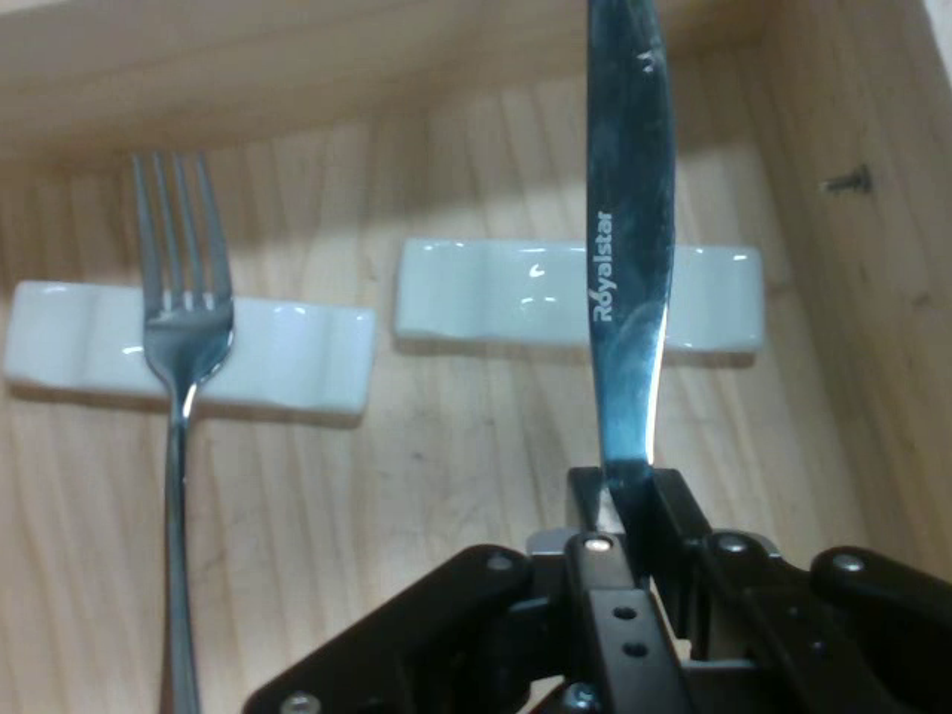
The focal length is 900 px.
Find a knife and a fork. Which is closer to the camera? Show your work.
Knife: pixel (629, 219), depth: about 17.6 cm
Fork: pixel (189, 323), depth: about 30.1 cm
Comparison: 17.6 < 30.1
Answer: knife
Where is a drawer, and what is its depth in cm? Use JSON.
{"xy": [362, 125], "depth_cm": 31.8}
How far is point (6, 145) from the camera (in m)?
0.29
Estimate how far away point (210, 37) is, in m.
0.25
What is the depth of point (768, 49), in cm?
31.1
